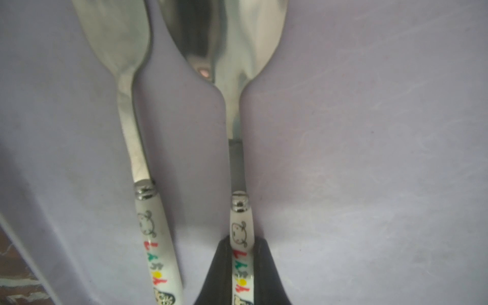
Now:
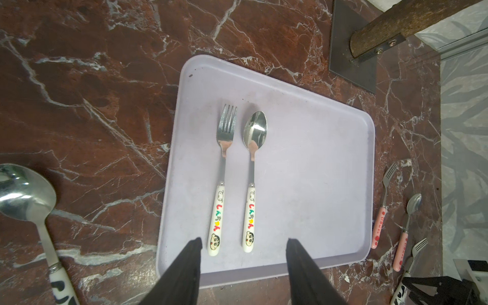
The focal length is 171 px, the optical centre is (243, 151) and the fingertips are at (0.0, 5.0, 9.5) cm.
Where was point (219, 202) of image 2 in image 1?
[147, 237]
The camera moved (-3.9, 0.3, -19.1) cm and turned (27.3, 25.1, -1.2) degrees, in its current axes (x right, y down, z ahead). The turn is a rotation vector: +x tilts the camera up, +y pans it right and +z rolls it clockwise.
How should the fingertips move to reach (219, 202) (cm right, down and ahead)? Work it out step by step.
Match in image 1: (147, 237)
Lens distortion: small
With the camera's turn undone = (147, 237) rotated by (-27.3, -25.1, 1.2) degrees = (-193, 556)
Parallax in x = -193 - 219 = -412 px
Pixels from centre = -193 - 243 = -436 px
Depth = (focal length * move right - pixels from centre * move ahead) / parallax = (171 * (-3.9) - (-436) * (-19.1)) / (-412) = (-666.9 - 8327.6) / (-412) = -8994.5 / (-412) = 21.8 cm
Right of the camera ~ -3.0 cm
Down from the camera ~ 6.1 cm
Offset = (right, down, depth) - fingertips = (-3.0, 6.1, 21.8) - (0.0, 5.0, 9.5) = (-3.0, 1.1, 12.3) cm
Between the fingers? no
